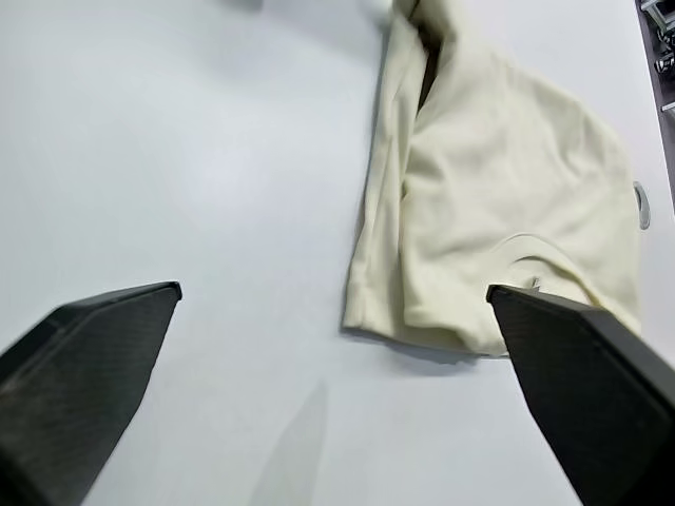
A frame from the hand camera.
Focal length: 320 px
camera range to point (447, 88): 208 mm
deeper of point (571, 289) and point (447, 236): point (571, 289)
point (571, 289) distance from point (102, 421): 306 mm
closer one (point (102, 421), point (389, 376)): point (102, 421)
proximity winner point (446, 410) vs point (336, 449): point (336, 449)
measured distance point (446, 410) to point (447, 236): 101 mm
